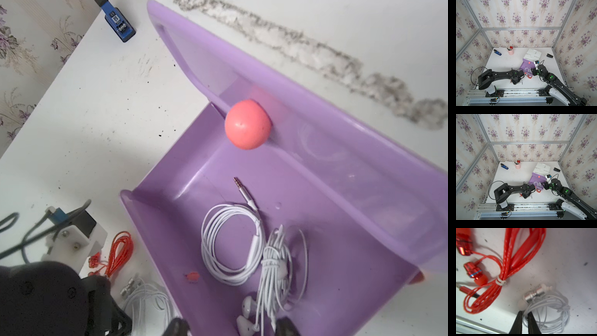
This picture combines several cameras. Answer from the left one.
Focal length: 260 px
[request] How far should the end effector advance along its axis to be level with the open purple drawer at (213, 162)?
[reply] 18.6 cm.
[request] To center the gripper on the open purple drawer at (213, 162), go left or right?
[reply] Left.
